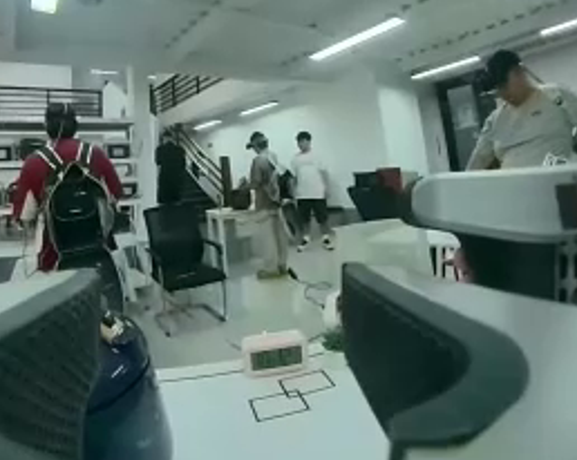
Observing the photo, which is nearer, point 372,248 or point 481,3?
point 372,248

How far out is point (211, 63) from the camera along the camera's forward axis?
4049 mm

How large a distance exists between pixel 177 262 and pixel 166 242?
0.19 m

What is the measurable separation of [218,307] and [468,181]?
312.9 centimetres

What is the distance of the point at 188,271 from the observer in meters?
2.75

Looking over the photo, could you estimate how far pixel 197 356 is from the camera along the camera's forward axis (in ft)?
7.73

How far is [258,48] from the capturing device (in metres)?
3.97

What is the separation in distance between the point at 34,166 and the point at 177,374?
55.84 inches

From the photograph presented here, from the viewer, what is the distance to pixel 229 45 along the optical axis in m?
3.78

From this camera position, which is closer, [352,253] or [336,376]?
[336,376]

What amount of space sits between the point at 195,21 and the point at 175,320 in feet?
9.81

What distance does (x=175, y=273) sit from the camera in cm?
265.6

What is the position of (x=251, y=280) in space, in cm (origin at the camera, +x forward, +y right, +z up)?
(378.2, -38.9, -55.1)

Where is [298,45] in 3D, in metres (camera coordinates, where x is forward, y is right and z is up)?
(4.081, 0.202, 2.439)

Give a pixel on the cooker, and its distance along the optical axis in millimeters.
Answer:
(126, 411), 352 millimeters

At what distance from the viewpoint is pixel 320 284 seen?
3.50 metres

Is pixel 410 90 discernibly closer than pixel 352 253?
No

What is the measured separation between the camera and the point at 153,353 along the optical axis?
2356 millimetres
